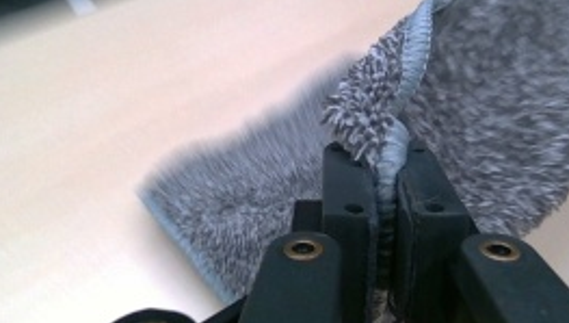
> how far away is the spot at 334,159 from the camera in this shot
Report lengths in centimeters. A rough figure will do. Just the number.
11
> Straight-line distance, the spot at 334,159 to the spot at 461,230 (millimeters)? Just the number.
39
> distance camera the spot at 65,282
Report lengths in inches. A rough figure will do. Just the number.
9
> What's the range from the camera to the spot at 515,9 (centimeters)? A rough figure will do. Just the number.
16
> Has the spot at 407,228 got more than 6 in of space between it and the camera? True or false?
False
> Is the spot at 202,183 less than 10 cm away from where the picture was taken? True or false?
False
